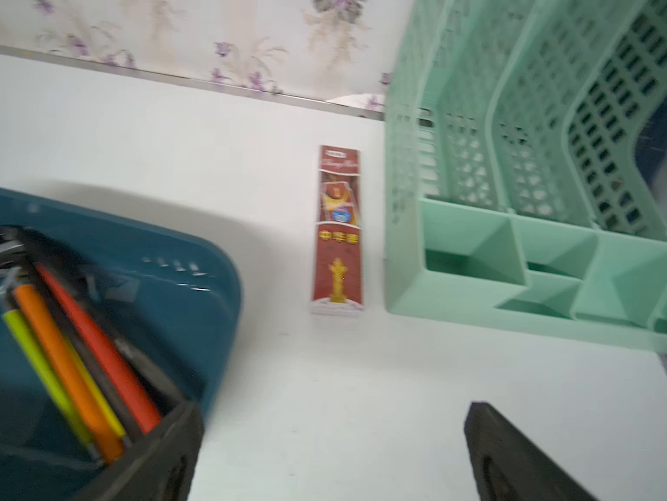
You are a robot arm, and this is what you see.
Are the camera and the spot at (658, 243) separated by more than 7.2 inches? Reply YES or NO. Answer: YES
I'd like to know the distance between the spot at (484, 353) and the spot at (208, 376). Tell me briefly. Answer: Just about 10.0 inches.
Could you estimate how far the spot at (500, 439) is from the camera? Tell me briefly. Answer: About 3.2 inches.
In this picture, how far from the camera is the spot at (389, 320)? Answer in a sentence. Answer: It's roughly 11.3 inches from the lens.
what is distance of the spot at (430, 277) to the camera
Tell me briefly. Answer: Depth: 8.9 inches.
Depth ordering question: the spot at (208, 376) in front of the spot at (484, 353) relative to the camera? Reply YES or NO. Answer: YES
